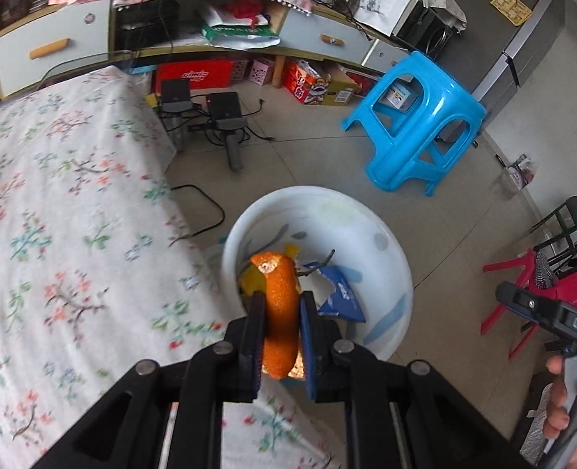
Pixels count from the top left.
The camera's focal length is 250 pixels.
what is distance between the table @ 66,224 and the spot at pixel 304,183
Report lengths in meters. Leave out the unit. 0.622
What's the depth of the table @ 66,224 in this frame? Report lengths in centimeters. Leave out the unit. 13.7
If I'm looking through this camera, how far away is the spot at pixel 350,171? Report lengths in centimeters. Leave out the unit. 81.1
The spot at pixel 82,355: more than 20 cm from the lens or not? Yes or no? No
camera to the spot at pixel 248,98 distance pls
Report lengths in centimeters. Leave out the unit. 83.5
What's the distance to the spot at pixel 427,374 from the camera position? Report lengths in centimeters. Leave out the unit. 6.1
